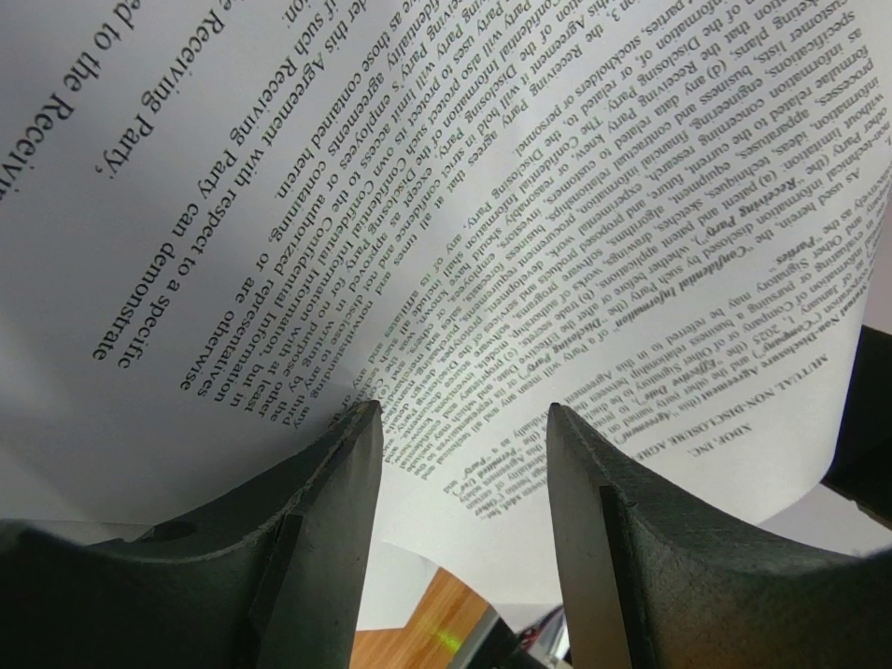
(1) Is the printed page to the gripper's left or to its right?
Solution: left
(2) How far back from the lens is the printed page?
Solution: 104 mm
